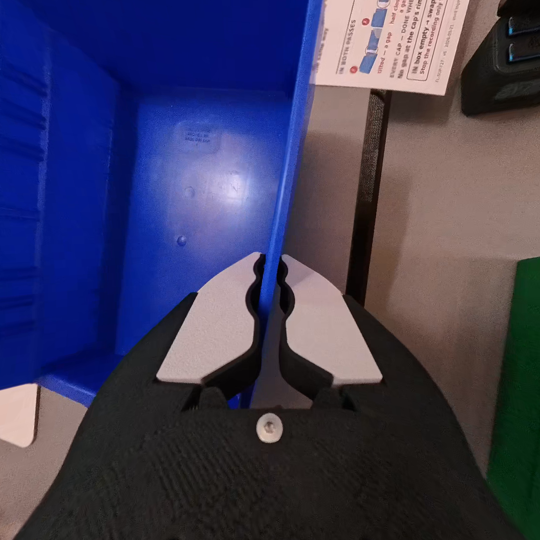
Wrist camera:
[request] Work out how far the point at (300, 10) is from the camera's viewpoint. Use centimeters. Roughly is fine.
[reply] The camera is 12 cm from the point at (300, 10).
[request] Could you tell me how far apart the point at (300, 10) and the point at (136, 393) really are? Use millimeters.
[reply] They're about 188 mm apart.
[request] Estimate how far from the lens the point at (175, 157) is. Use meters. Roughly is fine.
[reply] That's 0.20 m.
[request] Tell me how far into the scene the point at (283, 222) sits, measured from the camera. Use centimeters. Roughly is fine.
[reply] It's about 9 cm away.
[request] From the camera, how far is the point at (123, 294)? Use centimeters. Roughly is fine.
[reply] It's about 22 cm away.
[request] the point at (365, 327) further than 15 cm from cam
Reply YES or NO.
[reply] NO.
